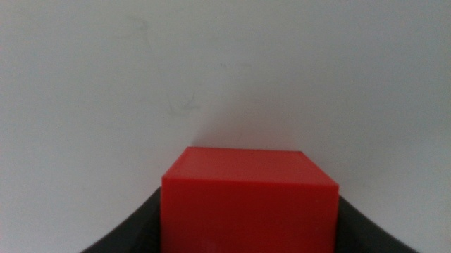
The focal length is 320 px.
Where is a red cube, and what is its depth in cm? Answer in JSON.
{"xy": [249, 199], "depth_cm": 9.4}
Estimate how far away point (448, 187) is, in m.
0.146
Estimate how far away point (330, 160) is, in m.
0.145
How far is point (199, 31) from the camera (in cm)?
13.9
